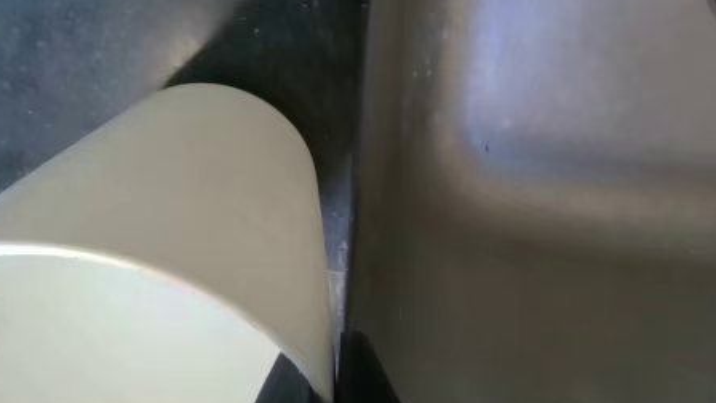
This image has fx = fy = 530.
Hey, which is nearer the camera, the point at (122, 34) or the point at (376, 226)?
The point at (122, 34)

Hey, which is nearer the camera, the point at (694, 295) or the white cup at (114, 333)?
The white cup at (114, 333)

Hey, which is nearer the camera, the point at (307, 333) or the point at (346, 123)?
The point at (307, 333)

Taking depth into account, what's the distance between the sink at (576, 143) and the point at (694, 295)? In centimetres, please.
6.5 cm

